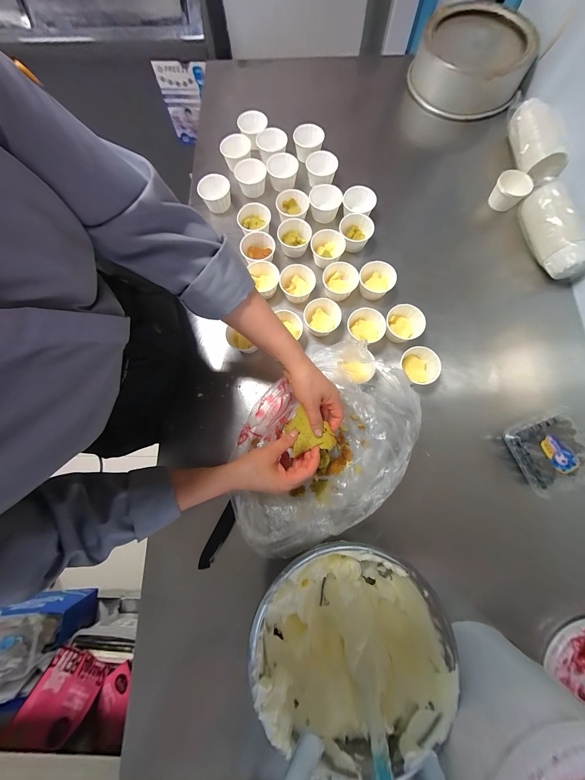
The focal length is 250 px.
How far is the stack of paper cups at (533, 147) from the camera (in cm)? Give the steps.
Opposite edges: (537, 98), (537, 186)
Real span ≈ 18.6 cm
Span in pixels = 186 - 98 = 88 px
Depth = focal length · real span / span in pixels = 250 · 18.6 / 88 = 52.8 cm
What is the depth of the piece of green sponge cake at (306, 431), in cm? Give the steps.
Opposite edges: (299, 405), (311, 449)
Real span ≈ 7.0 cm
Span in pixels = √((311 - 299)² + (449 - 405)²) = 46 px
Depth = focal length · real span / span in pixels = 250 · 7.0 / 46 = 38.0 cm
